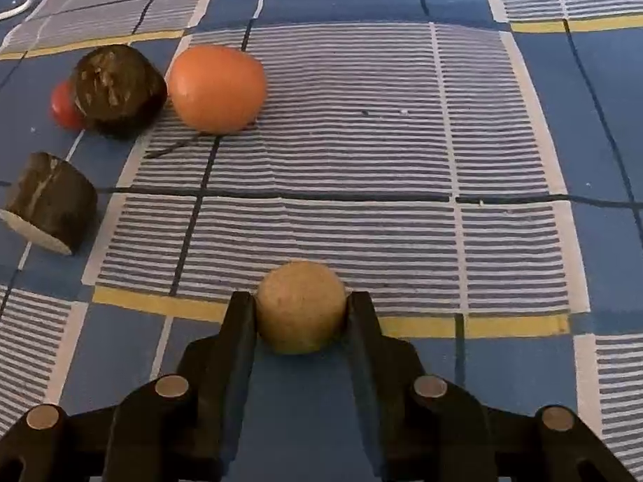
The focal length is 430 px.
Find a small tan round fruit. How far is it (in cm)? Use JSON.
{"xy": [300, 307], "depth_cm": 10.9}
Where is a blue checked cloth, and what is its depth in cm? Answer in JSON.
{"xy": [554, 136], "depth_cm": 15.4}
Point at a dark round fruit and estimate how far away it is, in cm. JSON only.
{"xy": [117, 90], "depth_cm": 17.3}
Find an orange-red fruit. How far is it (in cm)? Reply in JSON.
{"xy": [218, 88], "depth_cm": 15.9}
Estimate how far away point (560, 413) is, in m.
0.06
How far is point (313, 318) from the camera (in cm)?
10.9
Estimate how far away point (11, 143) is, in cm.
20.1
